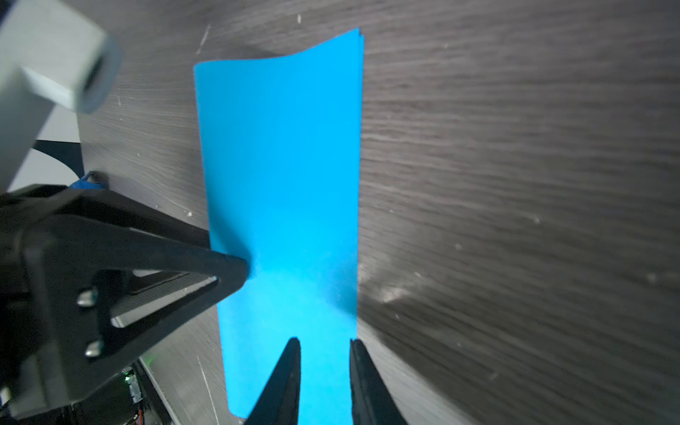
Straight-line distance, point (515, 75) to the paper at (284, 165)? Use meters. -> ~0.086 m
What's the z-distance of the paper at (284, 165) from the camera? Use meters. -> ~0.111 m
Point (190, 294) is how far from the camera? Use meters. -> ~0.116 m
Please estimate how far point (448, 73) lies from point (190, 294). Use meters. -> ~0.137 m
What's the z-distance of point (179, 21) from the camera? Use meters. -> ~0.157 m
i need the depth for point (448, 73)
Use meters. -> ~0.072 m
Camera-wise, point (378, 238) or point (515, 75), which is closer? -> point (515, 75)
